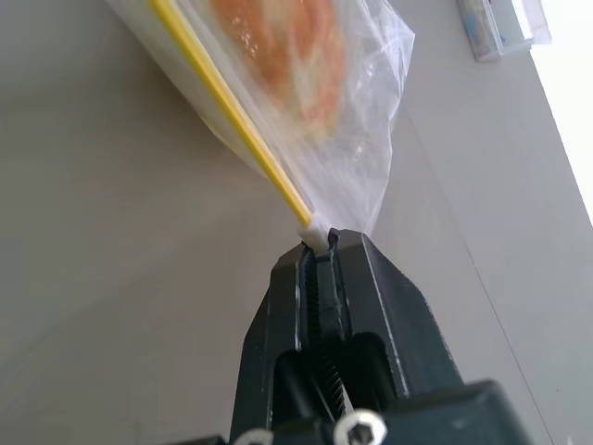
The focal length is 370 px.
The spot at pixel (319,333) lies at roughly 65 millimetres from the camera.
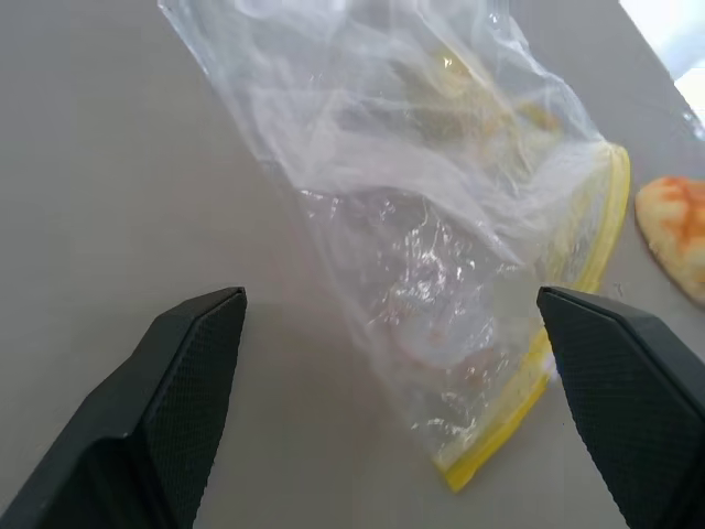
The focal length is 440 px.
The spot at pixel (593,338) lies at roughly 80 millimetres from the camera.
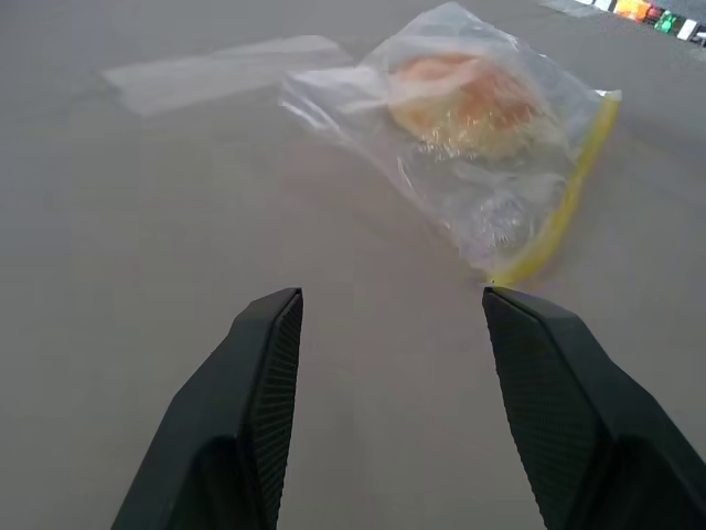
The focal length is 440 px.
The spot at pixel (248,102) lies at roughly 288 millimetres from the camera.
